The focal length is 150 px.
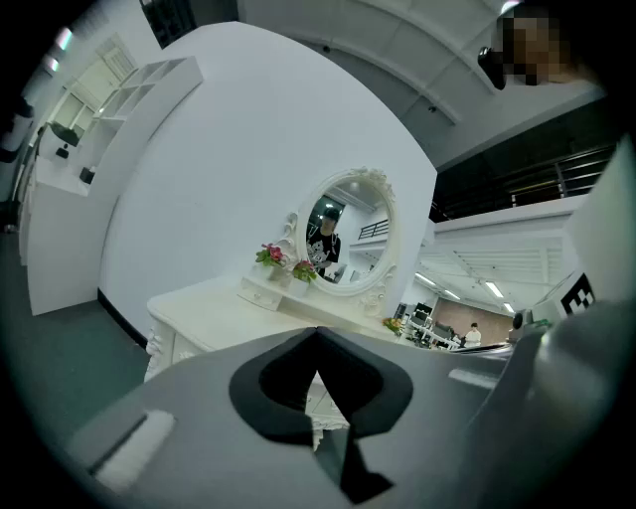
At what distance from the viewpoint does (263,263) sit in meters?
0.536

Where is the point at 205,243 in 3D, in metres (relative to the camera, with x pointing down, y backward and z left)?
(-0.052, -0.611, 0.535)

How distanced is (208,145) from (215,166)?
15.7 centimetres

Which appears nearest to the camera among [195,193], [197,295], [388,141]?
[197,295]

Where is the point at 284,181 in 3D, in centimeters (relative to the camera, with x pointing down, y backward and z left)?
(-35.5, -68.1, 16.5)

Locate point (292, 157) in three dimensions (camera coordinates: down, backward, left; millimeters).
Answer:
(-491, -680, 131)

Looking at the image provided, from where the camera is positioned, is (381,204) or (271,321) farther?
(381,204)

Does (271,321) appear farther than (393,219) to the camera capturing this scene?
No

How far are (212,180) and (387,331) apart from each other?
1.124 metres

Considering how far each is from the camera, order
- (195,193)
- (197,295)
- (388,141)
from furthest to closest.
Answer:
(388,141), (195,193), (197,295)

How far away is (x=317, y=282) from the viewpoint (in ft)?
2.213

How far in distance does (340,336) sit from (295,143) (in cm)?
87.7

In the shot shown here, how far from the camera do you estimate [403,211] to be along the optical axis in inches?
30.50

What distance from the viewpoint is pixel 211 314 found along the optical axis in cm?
35.6

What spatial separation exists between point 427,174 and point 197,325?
4.658ft

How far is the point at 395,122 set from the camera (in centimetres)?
79.1

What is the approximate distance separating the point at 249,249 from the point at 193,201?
387mm

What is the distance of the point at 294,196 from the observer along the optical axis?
0.694m

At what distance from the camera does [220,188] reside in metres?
0.619

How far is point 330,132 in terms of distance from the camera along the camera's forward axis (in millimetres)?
707

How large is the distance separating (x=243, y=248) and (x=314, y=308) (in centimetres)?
41.9

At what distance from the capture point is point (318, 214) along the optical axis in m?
0.702
